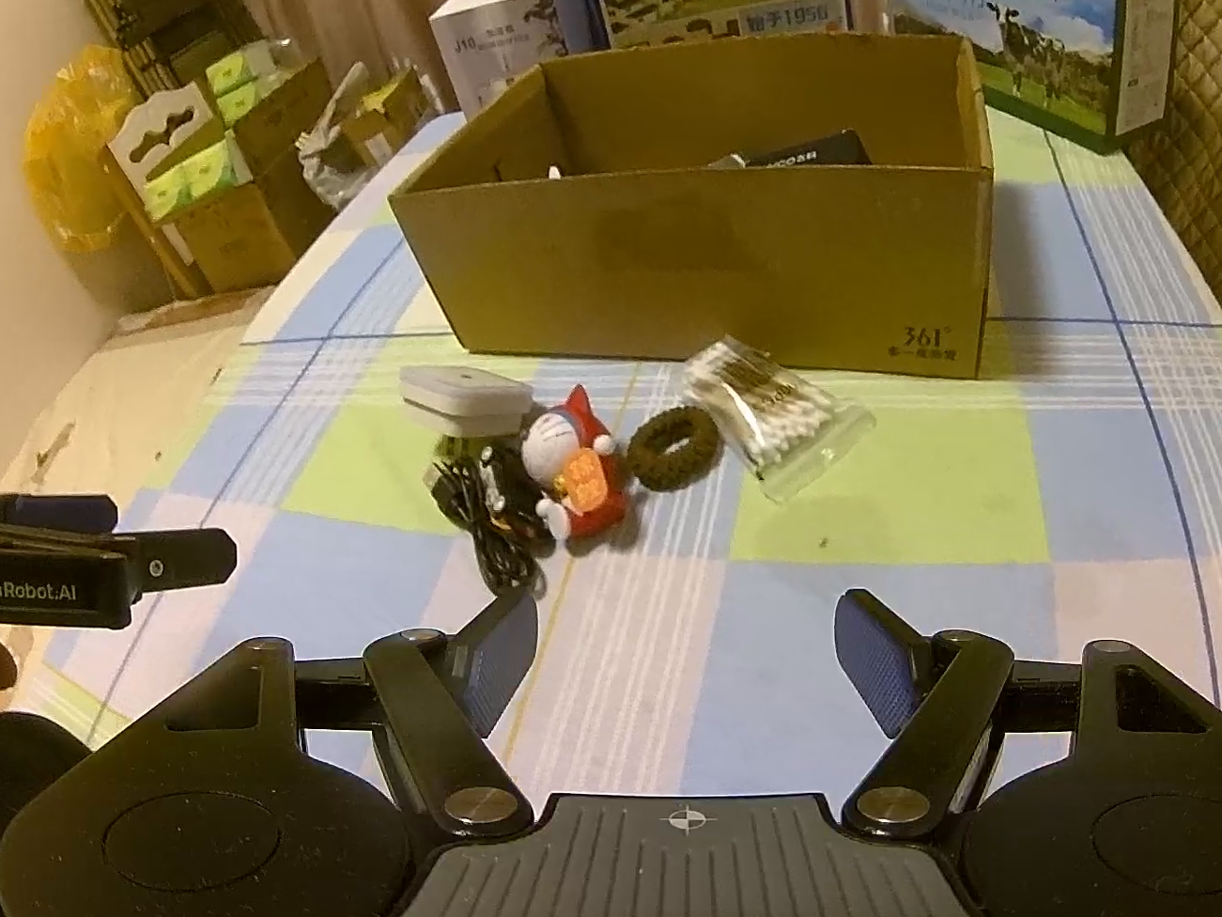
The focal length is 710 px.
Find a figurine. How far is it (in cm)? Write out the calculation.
Location: (564, 447)
Endpoints: (555, 407), (593, 534)
Size in pixels = √((593 − 555)² + (534 − 407)²) = 133 px
Actual size ≈ 6.4 cm
Depth = focal length × actual size / size in pixels = 710 × 6.4 / 133 = 34.2 cm
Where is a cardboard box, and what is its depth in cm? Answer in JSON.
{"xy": [648, 252], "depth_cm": 35.5}
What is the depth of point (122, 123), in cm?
106.6
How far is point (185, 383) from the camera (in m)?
1.065
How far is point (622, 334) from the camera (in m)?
0.410
